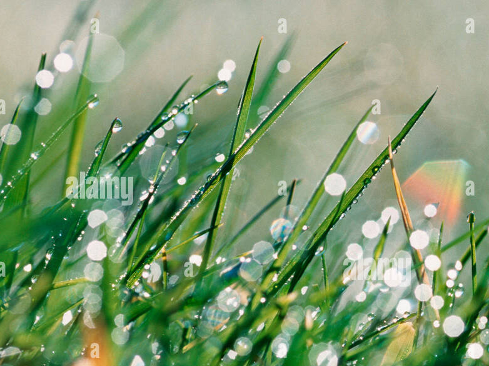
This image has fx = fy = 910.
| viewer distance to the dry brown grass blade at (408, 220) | 0.122 m. |
